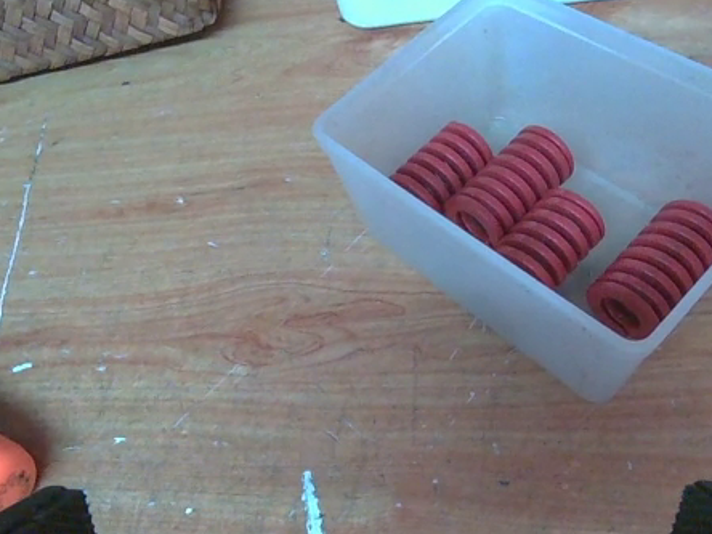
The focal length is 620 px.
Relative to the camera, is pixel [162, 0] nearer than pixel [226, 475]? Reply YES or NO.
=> NO
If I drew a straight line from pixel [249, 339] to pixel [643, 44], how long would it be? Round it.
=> 20 cm
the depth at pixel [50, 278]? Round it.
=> 32 cm
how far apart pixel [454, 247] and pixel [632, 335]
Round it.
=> 8 cm
